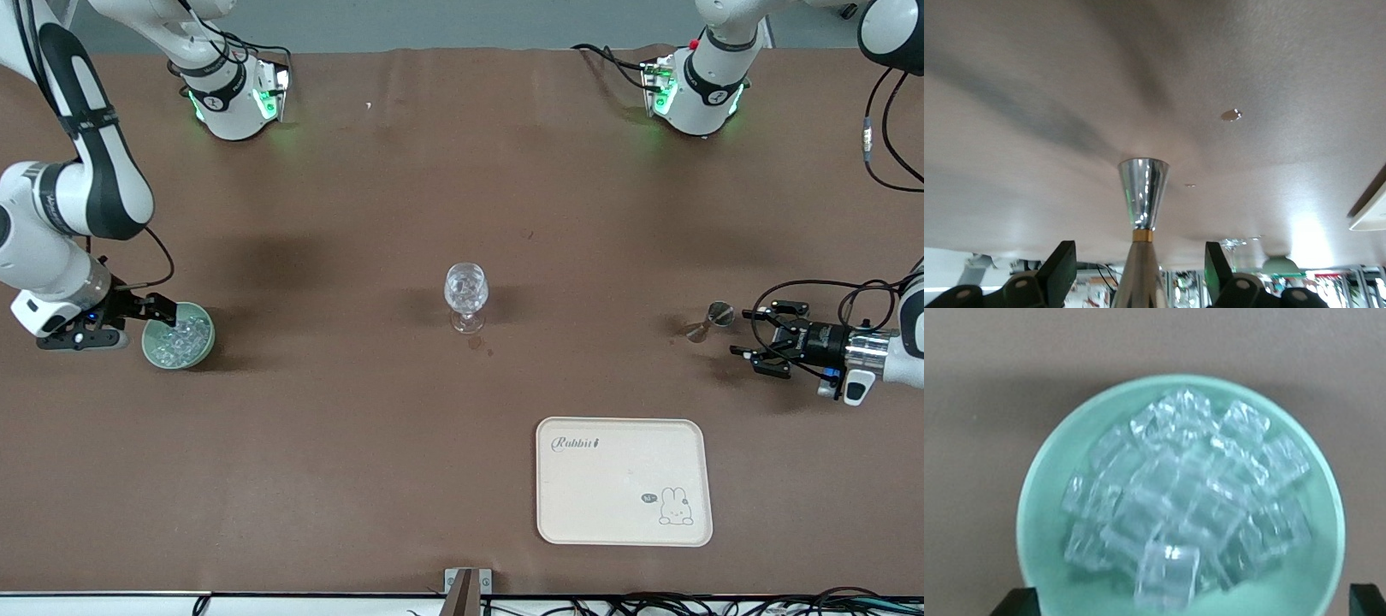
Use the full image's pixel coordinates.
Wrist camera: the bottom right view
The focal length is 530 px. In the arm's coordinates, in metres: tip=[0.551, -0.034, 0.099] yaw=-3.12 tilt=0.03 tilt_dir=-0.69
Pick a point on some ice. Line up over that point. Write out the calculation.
Ice: at (1186, 497)
Going straight down, the gripper lands at: (1207, 519)
Error right in the image ~ -0.010 m
Error up in the image ~ 0.010 m
Image right, in the arm's axes = (cos(yaw), sin(yaw)) = (cos(-3.12), sin(-3.12)) = (-1.000, -0.022)
Image up, in the arm's axes = (-sin(yaw), cos(yaw)) = (0.022, -1.000)
Move = error right * image right + error up * image up = -0.010 * (-1.000, -0.022) + 0.010 * (0.022, -1.000) = (0.010, -0.010) m
Goal = tip + move = (0.551, -0.034) + (0.010, -0.010) = (0.561, -0.044) m
Length of the move = sqrt(0.010**2 + (-0.010)**2) = 0.014 m
Already lined up (within 0.02 m)? 0.014 < 0.02, so yes
